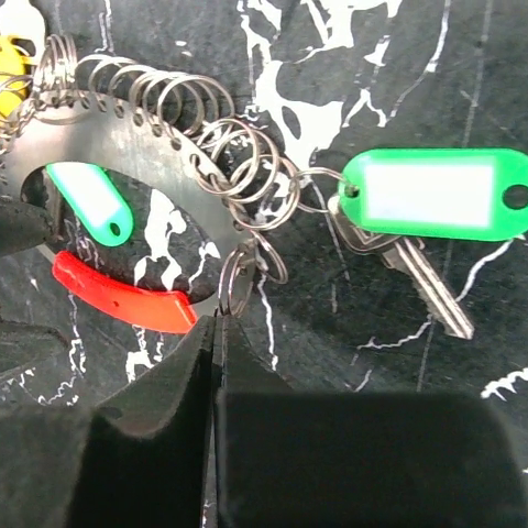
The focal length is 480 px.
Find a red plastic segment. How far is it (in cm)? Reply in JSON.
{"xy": [158, 310], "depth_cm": 18.9}
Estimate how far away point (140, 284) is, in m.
0.199
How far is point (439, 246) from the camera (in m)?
0.125
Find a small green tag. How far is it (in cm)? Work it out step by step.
Position in the image: (447, 193)
Opposite edges: (443, 149), (443, 237)
Apparent size = 237 - 149 = 88 px
Physical size ~ 2.1 cm
Depth = focal length * physical size / apparent size = 480 * 2.1 / 88 = 11.5 cm
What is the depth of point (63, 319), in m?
0.244
